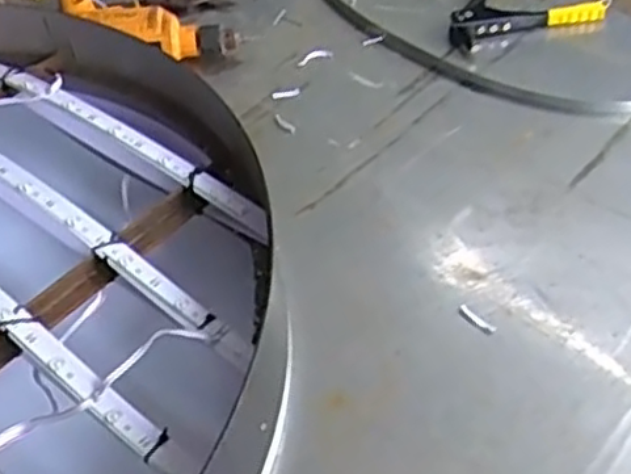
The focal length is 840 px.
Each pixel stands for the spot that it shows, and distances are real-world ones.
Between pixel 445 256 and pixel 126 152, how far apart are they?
0.391 m

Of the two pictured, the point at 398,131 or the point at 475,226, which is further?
the point at 398,131

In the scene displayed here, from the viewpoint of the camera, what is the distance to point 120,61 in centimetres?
107.9

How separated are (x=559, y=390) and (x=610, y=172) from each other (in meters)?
0.348

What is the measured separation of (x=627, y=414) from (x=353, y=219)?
0.387 m

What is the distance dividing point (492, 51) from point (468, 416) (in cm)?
64.9

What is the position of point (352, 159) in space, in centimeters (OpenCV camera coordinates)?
(4.9, -10.2, 110.9)

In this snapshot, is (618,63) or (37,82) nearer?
(37,82)

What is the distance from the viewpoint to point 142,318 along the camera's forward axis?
885mm

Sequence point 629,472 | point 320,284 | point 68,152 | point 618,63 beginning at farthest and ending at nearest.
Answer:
1. point 618,63
2. point 68,152
3. point 320,284
4. point 629,472

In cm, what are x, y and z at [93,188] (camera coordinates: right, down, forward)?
(-27.2, -6.0, 105.2)

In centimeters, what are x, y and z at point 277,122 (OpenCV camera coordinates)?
(-5.2, -15.8, 116.6)

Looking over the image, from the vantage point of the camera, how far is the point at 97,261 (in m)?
0.873

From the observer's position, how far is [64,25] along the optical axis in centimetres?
109.5

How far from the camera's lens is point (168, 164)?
37.35 inches

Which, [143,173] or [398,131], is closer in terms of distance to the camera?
[143,173]

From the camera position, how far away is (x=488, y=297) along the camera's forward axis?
94.1 cm

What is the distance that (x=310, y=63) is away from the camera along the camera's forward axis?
4.169ft

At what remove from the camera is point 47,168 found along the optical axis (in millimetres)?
1069

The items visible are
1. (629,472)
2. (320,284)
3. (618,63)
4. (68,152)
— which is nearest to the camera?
(629,472)

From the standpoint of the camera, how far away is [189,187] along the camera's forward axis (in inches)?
36.73

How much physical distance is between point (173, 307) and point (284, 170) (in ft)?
1.036

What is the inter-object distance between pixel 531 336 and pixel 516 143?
318 millimetres
